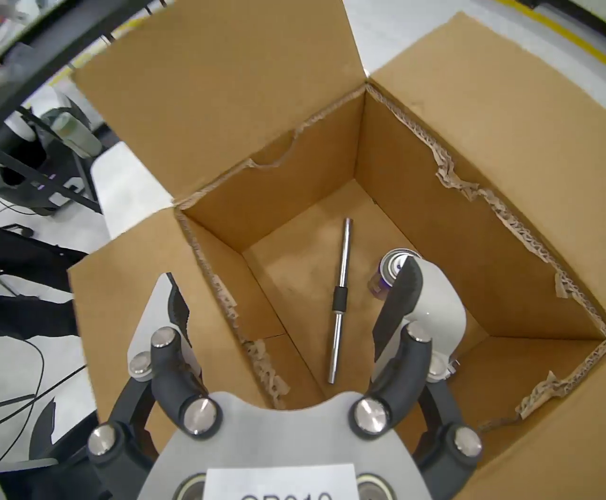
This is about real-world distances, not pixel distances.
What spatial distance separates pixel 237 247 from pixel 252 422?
0.303 metres

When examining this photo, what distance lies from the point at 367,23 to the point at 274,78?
1808 mm

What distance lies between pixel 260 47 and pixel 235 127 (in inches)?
2.73

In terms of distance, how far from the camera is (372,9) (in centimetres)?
137.5

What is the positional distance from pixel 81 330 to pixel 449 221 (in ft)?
1.152

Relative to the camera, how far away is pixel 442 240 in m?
0.249

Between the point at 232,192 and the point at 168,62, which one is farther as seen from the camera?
the point at 232,192

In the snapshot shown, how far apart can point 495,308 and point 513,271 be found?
72 mm

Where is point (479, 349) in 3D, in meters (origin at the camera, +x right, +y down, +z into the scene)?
(0.221, 0.116, 0.260)

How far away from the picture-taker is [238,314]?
0.665 feet

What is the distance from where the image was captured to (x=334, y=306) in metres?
0.303

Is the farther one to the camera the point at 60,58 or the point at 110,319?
the point at 60,58

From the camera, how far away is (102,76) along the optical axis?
0.514 feet

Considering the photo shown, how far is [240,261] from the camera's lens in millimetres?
338

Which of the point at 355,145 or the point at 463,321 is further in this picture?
the point at 355,145

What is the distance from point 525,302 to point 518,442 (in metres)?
0.115

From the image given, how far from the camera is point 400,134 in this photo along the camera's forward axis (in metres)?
0.216

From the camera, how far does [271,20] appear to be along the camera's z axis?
174mm

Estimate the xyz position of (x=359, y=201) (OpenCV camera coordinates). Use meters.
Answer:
(0.101, -0.077, 0.353)

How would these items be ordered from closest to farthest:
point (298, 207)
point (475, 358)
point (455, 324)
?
point (455, 324), point (475, 358), point (298, 207)

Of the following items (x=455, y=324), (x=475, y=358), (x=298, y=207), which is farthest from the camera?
(x=298, y=207)

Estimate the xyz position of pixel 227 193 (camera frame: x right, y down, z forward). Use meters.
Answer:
(-0.074, -0.062, 0.250)

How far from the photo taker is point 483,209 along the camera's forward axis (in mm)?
177
